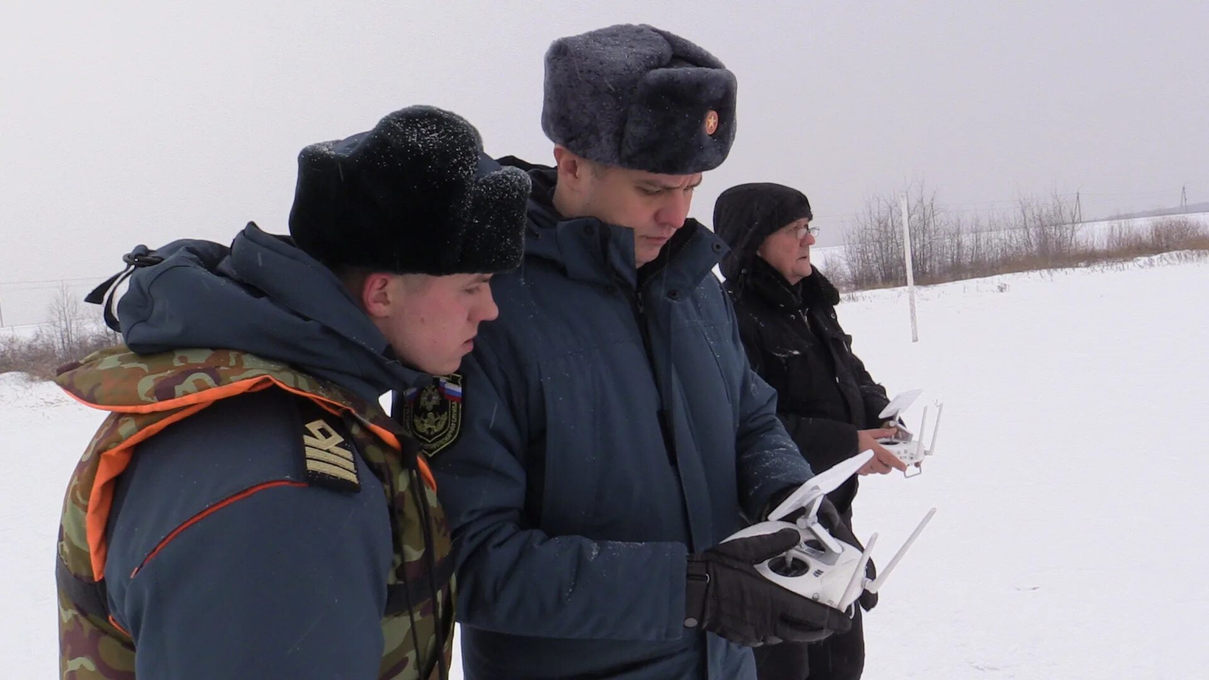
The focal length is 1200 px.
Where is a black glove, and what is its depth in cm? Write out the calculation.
Pixel: (754, 595)
Opposite edges: (688, 569), (845, 631)
Apparent size = √((845 - 688)² + (631 - 569)²) = 169 px
Physical size ≈ 20.2 cm
Depth = focal length · physical size / apparent size = 1200 · 20.2 / 169 = 143.4 cm
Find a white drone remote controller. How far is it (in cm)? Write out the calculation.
Pixel: (822, 549)
Opposite edges: (798, 489), (846, 610)
Apparent size = √((846 - 798)² + (610 - 489)²) = 130 px
Physical size ≈ 16.3 cm
Depth = focal length · physical size / apparent size = 1200 · 16.3 / 130 = 150.5 cm
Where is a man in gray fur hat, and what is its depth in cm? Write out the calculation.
Pixel: (616, 398)
Opposite edges: (616, 674), (625, 26)
Apparent size = √((625 - 616)² + (674 - 26)²) = 648 px
Physical size ≈ 84.5 cm
Depth = focal length · physical size / apparent size = 1200 · 84.5 / 648 = 156.5 cm
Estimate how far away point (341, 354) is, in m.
1.193
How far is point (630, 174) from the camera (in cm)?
161.6
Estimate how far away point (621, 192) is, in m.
1.626
